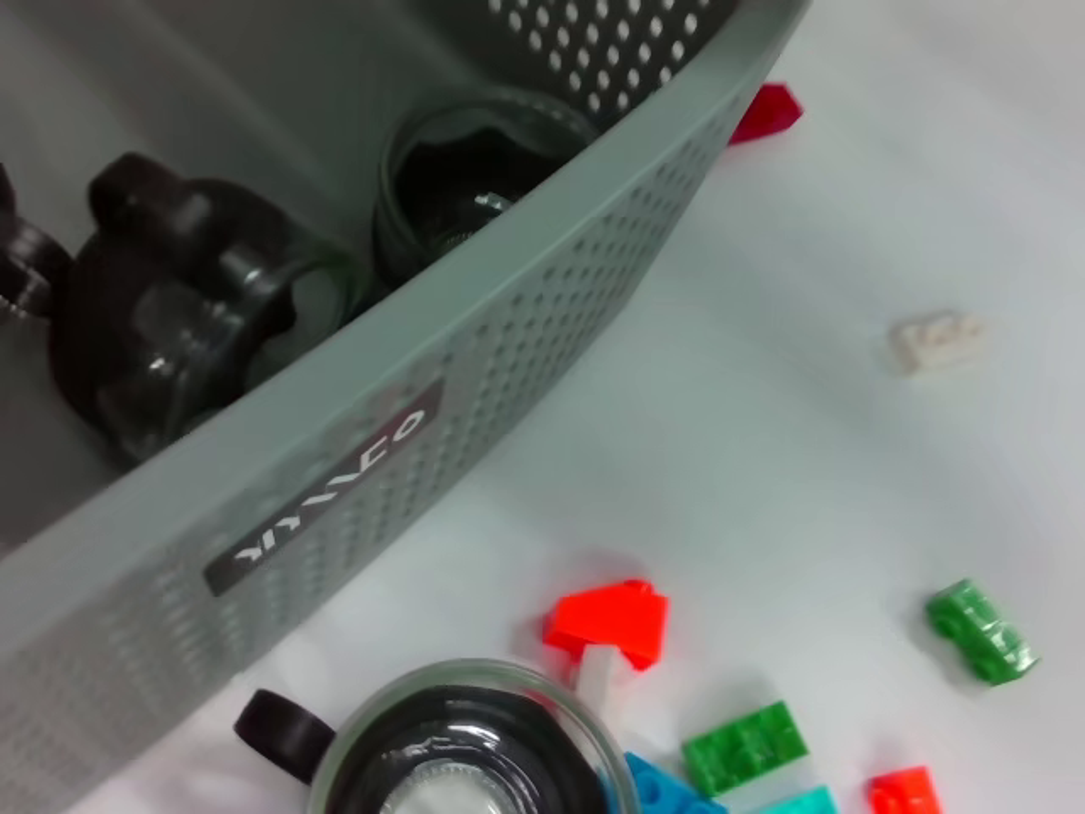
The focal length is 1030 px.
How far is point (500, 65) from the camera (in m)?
0.372
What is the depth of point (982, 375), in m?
0.377
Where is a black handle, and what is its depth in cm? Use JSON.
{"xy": [280, 730], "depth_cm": 24.4}
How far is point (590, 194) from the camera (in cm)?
17.3
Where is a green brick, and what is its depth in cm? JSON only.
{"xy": [755, 745], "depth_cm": 28.9}
